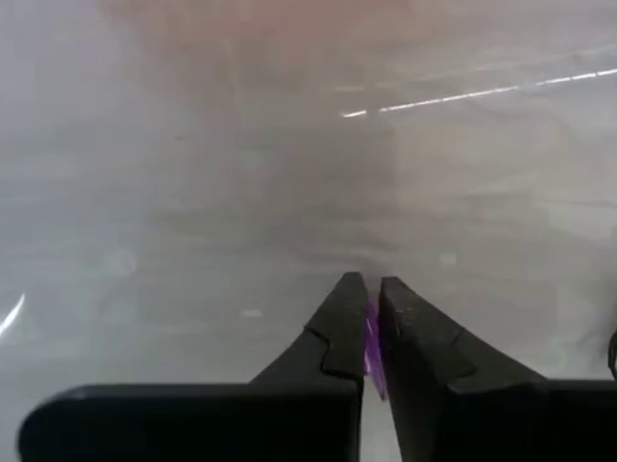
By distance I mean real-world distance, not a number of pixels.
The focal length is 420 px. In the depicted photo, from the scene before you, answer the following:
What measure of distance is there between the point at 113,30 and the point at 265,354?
0.087m

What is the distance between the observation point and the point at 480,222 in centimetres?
10.3

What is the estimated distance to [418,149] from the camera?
0.101 m

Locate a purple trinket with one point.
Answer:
[373, 345]

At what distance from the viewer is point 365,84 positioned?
99 millimetres

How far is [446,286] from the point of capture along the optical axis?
106mm

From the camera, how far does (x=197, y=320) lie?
0.359 ft

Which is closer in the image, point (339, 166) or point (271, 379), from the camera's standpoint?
point (271, 379)

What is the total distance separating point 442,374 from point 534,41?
83 millimetres

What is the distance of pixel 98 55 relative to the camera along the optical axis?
0.101m

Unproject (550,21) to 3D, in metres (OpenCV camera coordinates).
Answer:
(0.058, -0.051, 0.095)

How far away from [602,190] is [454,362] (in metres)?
0.071

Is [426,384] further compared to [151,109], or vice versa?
[151,109]

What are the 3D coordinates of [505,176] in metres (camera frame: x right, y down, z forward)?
(0.050, -0.014, 0.101)

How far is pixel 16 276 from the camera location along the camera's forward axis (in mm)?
110

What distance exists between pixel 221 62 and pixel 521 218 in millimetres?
83

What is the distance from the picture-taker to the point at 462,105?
0.099 meters
